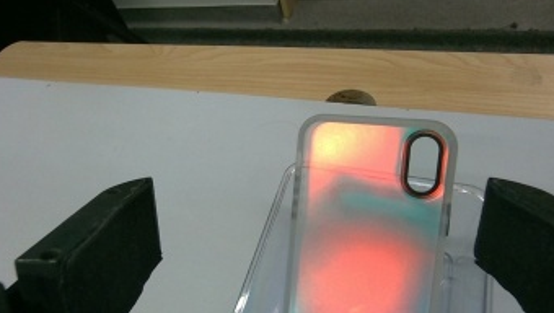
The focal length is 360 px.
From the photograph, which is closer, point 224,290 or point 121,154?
point 224,290

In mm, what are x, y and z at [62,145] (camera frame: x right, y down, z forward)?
(-213, -10, 355)

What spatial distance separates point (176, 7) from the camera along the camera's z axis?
1.597 m

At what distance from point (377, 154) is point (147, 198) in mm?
114

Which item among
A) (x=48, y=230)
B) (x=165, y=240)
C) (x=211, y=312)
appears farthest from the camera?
(x=48, y=230)

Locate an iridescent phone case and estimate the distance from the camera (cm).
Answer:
(367, 251), 16.1 cm

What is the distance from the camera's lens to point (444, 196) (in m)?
0.157

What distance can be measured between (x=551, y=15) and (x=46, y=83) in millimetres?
1459

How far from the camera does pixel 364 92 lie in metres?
0.336

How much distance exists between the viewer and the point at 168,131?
33.3 centimetres

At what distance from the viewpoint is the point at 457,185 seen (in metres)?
0.237

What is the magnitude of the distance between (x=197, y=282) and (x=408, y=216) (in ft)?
0.491

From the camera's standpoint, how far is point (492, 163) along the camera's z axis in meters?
0.241

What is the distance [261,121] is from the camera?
314 millimetres

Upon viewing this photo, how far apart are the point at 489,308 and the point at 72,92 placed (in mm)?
441

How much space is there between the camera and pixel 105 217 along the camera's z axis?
71mm

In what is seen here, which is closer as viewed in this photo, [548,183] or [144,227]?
[144,227]

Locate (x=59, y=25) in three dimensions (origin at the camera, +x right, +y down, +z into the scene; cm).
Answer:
(-79.9, -48.1, 132.7)
